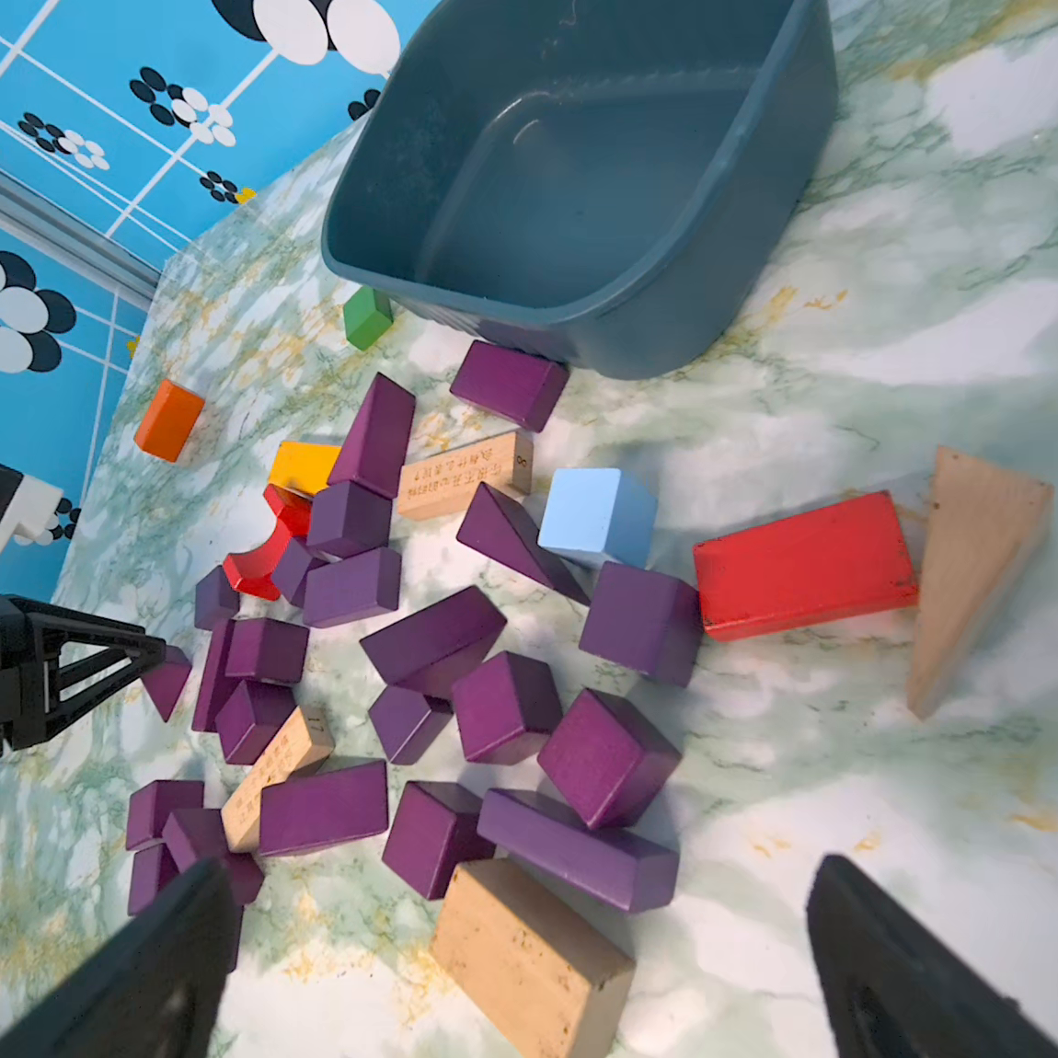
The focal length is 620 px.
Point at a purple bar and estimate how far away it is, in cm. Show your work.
Position in the image: (613, 864)
Endpoints: (482, 811), (673, 891)
Size in pixels = √((673 − 482)² + (891 − 811)²) = 207 px
True size ≈ 6.4 cm
Distance from the camera = focal length × true size ÷ size in pixels = 620 × 6.4 ÷ 207 = 19.2 cm
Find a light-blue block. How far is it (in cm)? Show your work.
Position in the image: (601, 508)
Endpoints: (546, 508), (652, 527)
Size in pixels = √((652 − 546)² + (527 − 508)²) = 108 px
True size ≈ 4.1 cm
Distance from the camera = focal length × true size ÷ size in pixels = 620 × 4.1 ÷ 108 = 23.5 cm
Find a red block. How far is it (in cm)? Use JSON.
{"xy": [822, 565], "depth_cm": 18.5}
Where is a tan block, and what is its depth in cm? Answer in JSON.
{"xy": [534, 963], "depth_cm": 18.5}
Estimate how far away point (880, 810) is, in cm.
17.0
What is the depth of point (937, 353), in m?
0.196
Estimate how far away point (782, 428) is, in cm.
21.9
